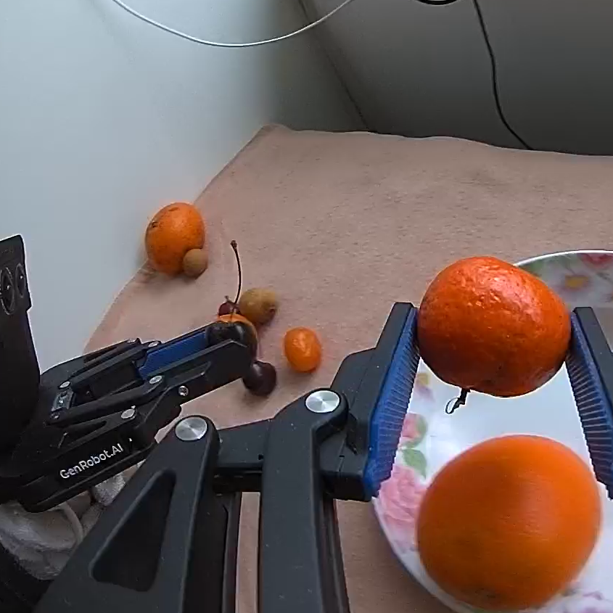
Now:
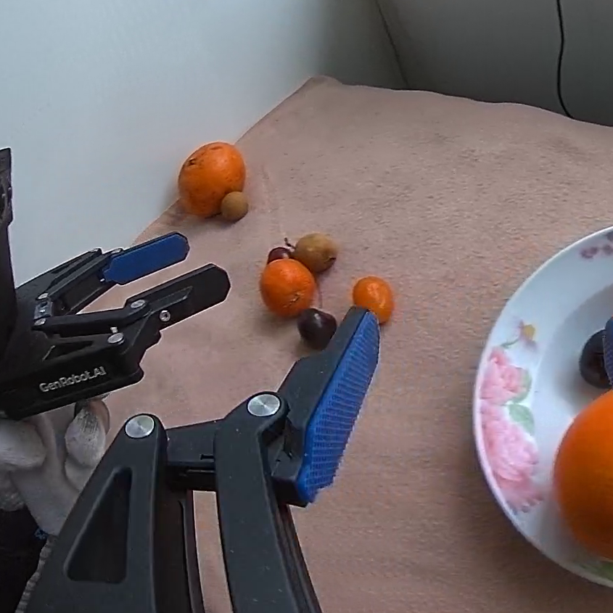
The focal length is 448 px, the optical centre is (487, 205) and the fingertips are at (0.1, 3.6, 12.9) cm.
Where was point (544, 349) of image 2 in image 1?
[439, 395]
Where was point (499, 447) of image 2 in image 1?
[393, 491]
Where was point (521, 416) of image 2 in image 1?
[415, 459]
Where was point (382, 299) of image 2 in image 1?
[307, 348]
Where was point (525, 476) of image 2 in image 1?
[415, 517]
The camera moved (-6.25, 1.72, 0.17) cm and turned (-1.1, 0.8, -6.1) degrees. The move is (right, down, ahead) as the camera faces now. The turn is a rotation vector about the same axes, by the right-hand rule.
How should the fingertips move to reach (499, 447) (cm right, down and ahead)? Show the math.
In image 1: (393, 491)
Lens distortion: too large to triangulate
Depth by eye ≈ 16.5 cm
Right of the camera ≈ 0.5 cm
Down from the camera ≈ 10.0 cm
From the fingertips = (right, down, depth) − fingertips = (0.5, 10.0, 16.5) − (0.1, 3.6, 12.9) = (0.4, 6.4, 3.6) cm
Between the fingers? no
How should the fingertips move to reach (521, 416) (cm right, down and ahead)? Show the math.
In image 1: (415, 459)
Lens distortion: too large to triangulate
Depth by eye ≈ 17.9 cm
Right of the camera ≈ 1.5 cm
Down from the camera ≈ 9.2 cm
From the fingertips = (right, down, depth) − fingertips = (1.5, 9.2, 17.9) − (0.1, 3.6, 12.9) = (1.4, 5.6, 5.0) cm
Between the fingers? no
